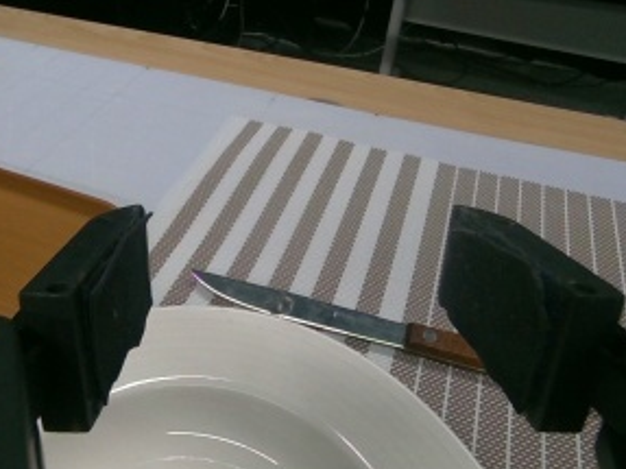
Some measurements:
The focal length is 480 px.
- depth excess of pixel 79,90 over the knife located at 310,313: 132 mm
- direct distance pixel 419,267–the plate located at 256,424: 126 mm
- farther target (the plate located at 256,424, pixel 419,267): Pixel 419,267
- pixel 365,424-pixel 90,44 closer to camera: Pixel 365,424
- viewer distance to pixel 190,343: 181 mm
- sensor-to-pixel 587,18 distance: 1451 mm
